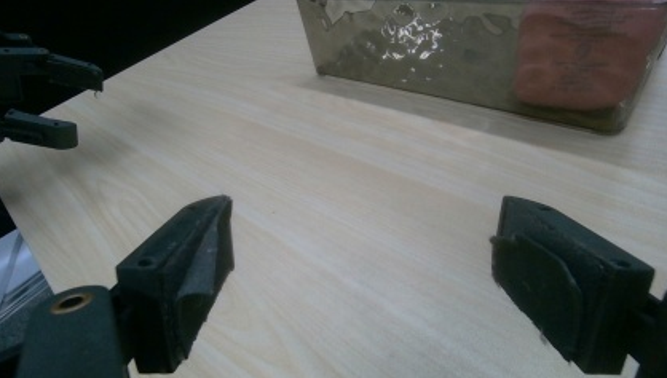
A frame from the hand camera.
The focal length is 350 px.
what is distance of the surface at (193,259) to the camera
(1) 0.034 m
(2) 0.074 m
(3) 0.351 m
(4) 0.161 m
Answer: (2) 0.074 m
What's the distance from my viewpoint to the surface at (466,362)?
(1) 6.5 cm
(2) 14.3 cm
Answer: (2) 14.3 cm
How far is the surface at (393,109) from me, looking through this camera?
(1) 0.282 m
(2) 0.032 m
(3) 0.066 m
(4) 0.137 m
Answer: (1) 0.282 m
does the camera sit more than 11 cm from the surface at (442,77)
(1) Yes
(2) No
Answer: (1) Yes
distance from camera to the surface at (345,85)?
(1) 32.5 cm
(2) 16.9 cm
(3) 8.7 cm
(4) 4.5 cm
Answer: (1) 32.5 cm
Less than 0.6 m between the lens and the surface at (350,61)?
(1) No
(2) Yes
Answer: (2) Yes
